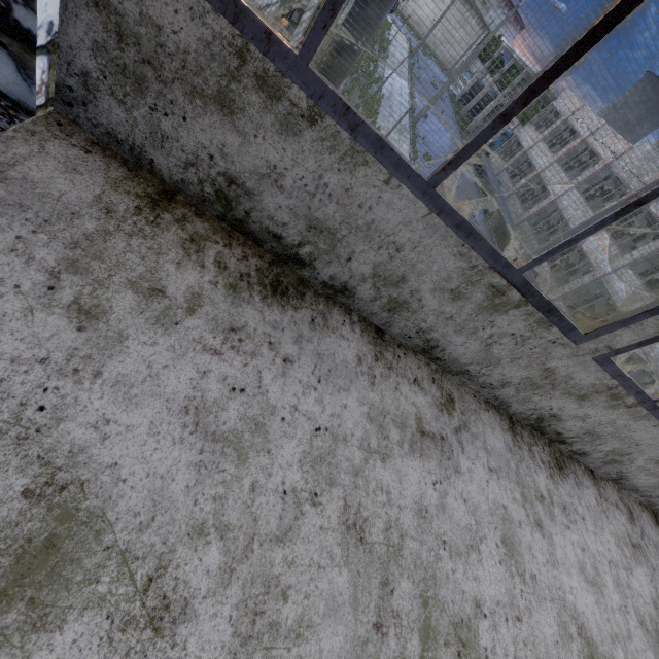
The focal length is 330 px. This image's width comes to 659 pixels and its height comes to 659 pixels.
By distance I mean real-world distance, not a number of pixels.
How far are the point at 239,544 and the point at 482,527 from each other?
1.55 metres

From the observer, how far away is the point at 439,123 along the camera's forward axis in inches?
1293

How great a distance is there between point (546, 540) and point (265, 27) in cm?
332

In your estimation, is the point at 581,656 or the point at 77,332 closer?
the point at 77,332

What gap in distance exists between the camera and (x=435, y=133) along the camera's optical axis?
29375 millimetres

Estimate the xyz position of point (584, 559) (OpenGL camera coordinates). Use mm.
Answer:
(1959, -1769, -2533)

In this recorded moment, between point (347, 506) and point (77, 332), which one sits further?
point (347, 506)

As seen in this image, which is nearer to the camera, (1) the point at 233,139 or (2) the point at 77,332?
(2) the point at 77,332

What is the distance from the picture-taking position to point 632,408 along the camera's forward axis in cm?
255

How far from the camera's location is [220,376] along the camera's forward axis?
140cm

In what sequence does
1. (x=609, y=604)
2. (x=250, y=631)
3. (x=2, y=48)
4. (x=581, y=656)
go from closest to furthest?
(x=250, y=631) → (x=2, y=48) → (x=581, y=656) → (x=609, y=604)

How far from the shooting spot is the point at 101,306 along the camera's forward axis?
124 centimetres

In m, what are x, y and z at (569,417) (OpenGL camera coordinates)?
(2.03, -0.74, -2.78)

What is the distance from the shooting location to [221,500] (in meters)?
1.19

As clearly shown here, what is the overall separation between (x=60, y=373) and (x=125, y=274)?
1.52 ft

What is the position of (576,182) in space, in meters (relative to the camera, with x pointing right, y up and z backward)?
(17.87, 10.63, -23.88)

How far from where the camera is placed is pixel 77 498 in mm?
958

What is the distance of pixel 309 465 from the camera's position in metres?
1.46

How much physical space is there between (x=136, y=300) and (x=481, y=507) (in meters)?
2.25

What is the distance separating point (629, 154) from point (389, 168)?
1182 inches

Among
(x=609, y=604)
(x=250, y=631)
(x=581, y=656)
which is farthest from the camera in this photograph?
(x=609, y=604)

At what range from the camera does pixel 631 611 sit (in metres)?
2.62

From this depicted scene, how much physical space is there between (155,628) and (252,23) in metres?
1.96
